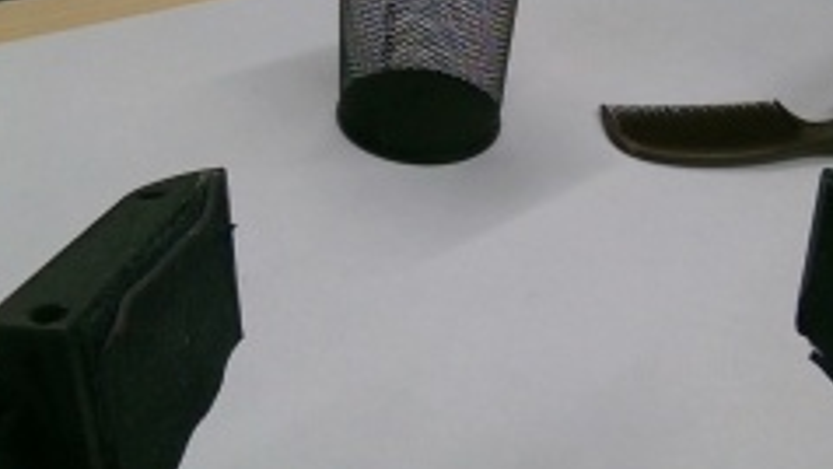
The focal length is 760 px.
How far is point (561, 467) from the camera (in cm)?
24.3
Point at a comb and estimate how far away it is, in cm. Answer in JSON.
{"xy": [726, 134], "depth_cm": 39.8}
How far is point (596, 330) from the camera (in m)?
0.292
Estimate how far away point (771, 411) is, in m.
0.270
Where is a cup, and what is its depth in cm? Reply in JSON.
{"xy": [439, 99], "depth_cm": 34.2}
